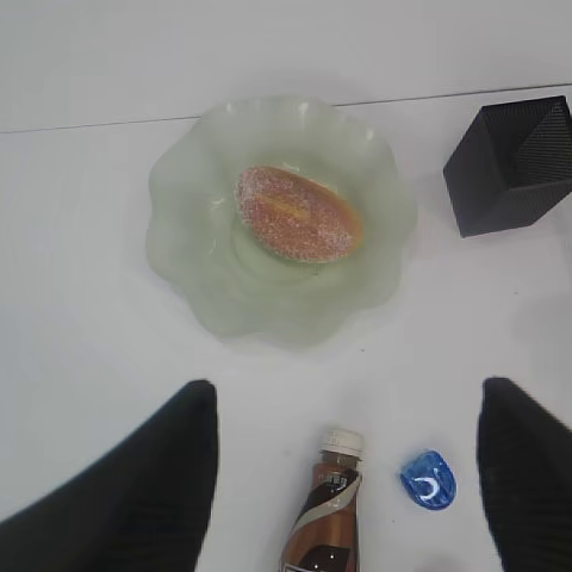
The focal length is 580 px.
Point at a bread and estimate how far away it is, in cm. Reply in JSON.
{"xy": [298, 213], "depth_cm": 46.5}
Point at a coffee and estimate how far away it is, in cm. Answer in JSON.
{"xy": [329, 518], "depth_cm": 41.5}
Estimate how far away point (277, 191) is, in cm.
47.0
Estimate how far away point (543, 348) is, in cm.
51.9
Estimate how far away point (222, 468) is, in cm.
46.4
